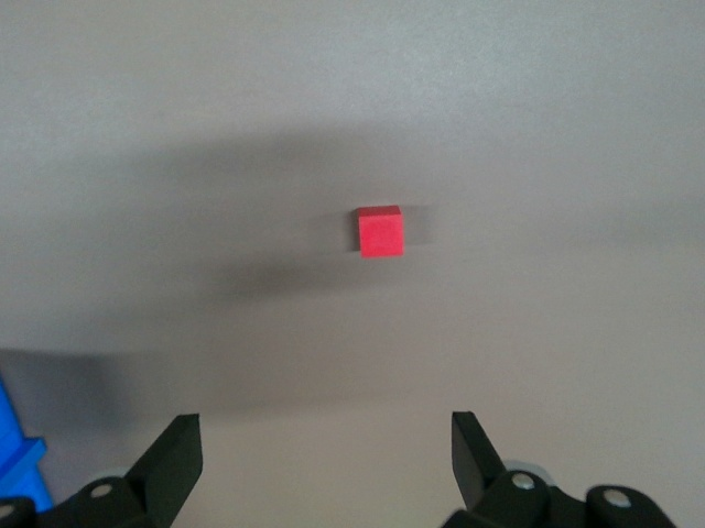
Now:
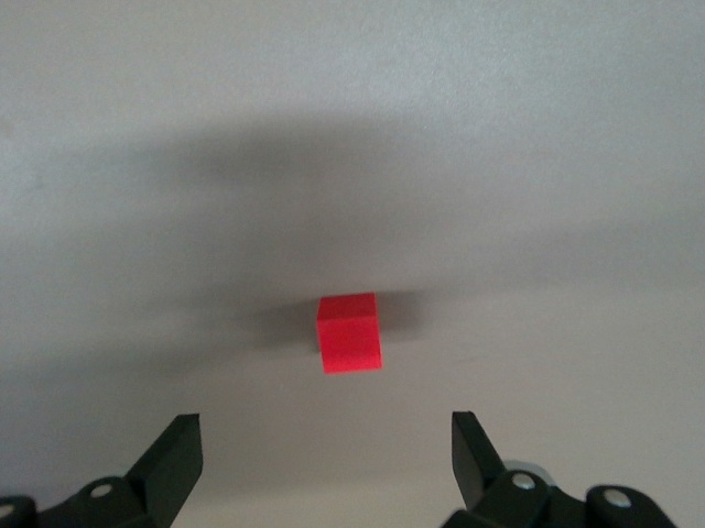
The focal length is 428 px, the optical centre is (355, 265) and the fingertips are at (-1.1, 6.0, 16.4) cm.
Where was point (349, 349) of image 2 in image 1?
[380, 239]
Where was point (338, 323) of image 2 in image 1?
[373, 219]
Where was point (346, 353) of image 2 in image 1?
[377, 242]
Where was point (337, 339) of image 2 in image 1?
[371, 231]
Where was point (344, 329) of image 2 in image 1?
[377, 224]
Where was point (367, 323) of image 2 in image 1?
[394, 220]
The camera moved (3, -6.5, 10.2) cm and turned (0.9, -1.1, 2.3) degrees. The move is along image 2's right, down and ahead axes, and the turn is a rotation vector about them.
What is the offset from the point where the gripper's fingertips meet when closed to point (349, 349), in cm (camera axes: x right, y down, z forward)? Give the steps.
In image 1: (380, 239)
Lens distortion: small
With the camera's turn undone = (380, 239) rotated by (-0.9, 1.1, -2.3) degrees = (387, 245)
Disparity in y = 245 - 349 = -104 px
Pixels from centre = 245 - 265 = -20 px
Depth = (focal length · move down - pixels from centre · move ahead) / disparity = (428 · (-6.5) - (-20) · 10.2) / (-104) = (-2782 - (-204)) / (-104) = -2578 / (-104) = 24.8 cm
Right of the camera = (x - centre x) · depth / focal length = (349 - 355) · 24.8 / 428 = -0.3 cm
Down from the camera = (y - centre y) · depth / focal length = (349 - 265) · 24.8 / 428 = 4.9 cm
Offset = (right, down, depth) - fingertips = (-0.3, 4.9, 24.8) - (-1.1, 6.0, 16.4) = (0.8, -1.1, 8.4) cm
If I closed now, would that point be between the fingertips? no
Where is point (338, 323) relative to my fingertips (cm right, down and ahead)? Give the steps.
In image 1: (373, 219)
Lens distortion: small
With the camera's turn undone = (373, 219) rotated by (-0.9, 1.1, -2.3) degrees = (379, 225)
Disparity in y = 225 - 323 = -98 px
Pixels from centre = 225 - 265 = -40 px
Depth = (focal length · move down - pixels from centre · move ahead) / disparity = (428 · (-6.5) - (-40) · 10.2) / (-98) = (-2782 - (-408)) / (-98) = -2374 / (-98) = 24.2 cm
Right of the camera = (x - centre x) · depth / focal length = (338 - 355) · 24.2 / 428 = -1.0 cm
Down from the camera = (y - centre y) · depth / focal length = (323 - 265) · 24.2 / 428 = 3.3 cm
Offset = (right, down, depth) - fingertips = (-1.0, 3.3, 24.2) - (-1.1, 6.0, 16.4) = (0.1, -2.7, 7.8) cm
If I closed now, would that point be between the fingertips? no
